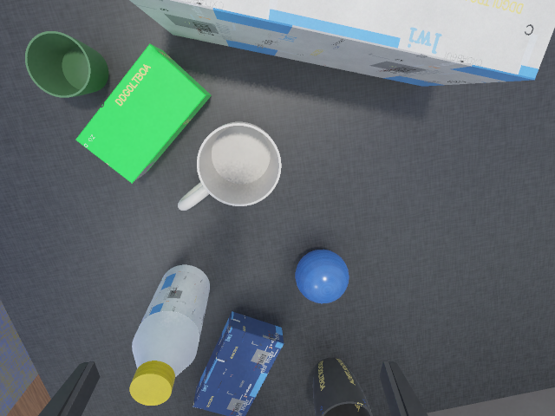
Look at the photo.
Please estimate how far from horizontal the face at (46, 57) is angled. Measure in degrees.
85

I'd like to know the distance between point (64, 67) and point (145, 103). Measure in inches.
3.6

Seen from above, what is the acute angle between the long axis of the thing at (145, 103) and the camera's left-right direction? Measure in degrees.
47

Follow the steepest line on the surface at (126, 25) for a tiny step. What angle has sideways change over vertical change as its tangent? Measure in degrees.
90

